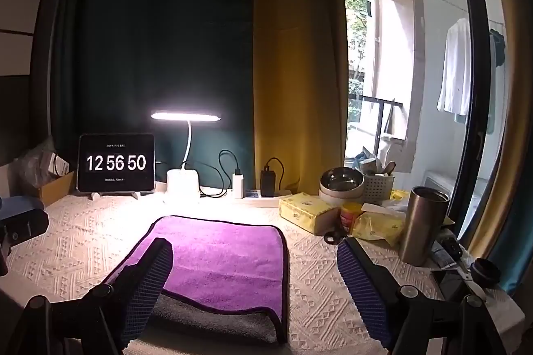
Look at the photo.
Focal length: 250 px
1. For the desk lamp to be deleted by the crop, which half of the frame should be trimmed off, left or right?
left
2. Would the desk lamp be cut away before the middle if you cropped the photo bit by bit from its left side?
yes
